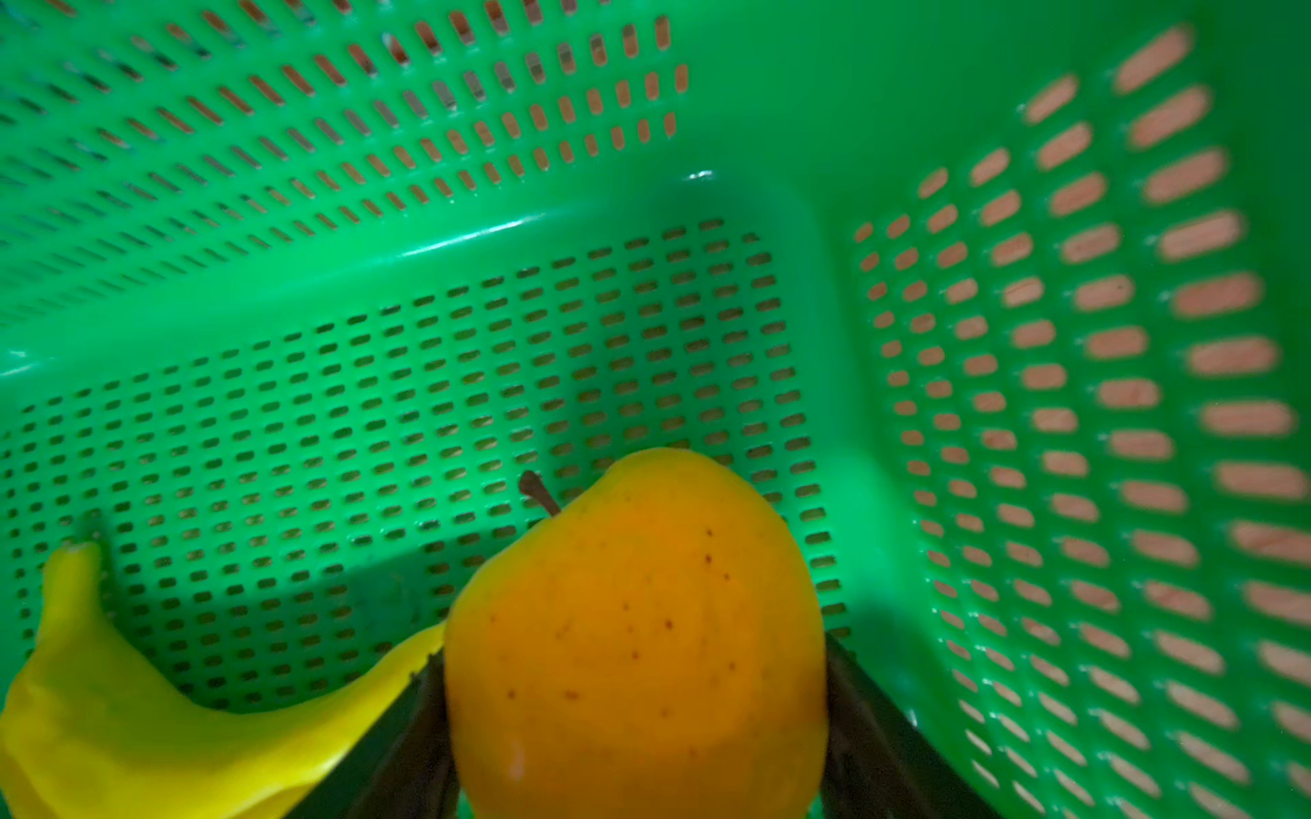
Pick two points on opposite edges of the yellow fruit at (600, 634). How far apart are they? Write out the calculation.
Physical size ≈ 6.6 cm
Edge pixels: (446, 634), (823, 634)
Size in the image = 823 - 446 = 377 px
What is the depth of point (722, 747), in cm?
6.9
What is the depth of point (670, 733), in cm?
6.8
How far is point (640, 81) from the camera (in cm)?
10.9
